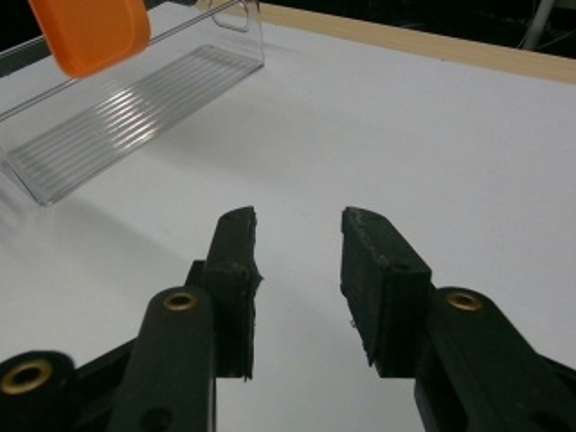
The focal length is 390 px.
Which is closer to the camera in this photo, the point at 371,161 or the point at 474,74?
the point at 371,161

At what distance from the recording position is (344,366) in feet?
0.610

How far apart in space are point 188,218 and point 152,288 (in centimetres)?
5.5

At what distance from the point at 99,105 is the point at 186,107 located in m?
0.088

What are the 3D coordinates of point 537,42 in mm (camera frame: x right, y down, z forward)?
(870, -608, 1411)

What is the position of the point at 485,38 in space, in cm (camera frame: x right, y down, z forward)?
(81.8, -73.9, 166.8)

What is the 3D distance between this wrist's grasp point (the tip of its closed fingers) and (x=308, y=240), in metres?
0.127

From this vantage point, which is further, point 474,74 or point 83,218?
point 474,74

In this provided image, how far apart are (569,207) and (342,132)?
15.6 centimetres

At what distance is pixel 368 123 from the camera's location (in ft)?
1.041

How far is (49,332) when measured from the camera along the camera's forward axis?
206 mm

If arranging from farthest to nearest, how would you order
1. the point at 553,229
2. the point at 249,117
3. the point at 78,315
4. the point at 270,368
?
the point at 249,117
the point at 553,229
the point at 78,315
the point at 270,368

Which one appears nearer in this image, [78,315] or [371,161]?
[78,315]

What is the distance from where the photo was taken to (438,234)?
236 mm

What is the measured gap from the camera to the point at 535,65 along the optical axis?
1.310 ft

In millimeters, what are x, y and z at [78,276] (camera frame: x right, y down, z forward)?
(-128, 37, 230)

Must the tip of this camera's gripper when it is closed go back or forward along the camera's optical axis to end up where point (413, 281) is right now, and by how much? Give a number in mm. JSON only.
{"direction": "back", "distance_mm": 40}

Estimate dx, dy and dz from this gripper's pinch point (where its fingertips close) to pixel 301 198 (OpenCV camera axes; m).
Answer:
(0.006, -0.018, 0.151)

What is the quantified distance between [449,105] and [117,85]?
31.4 cm

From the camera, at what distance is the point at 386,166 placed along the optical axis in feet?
0.919

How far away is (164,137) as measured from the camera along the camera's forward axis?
1.056ft

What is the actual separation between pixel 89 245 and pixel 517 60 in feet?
1.427

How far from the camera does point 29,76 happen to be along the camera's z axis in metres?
0.298

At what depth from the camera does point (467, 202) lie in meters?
0.252

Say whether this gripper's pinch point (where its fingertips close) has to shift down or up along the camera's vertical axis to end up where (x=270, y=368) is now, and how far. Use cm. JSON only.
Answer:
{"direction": "down", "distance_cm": 6.7}

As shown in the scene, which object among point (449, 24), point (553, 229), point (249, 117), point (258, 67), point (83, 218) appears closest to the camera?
point (553, 229)

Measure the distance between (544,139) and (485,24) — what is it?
169.3 centimetres
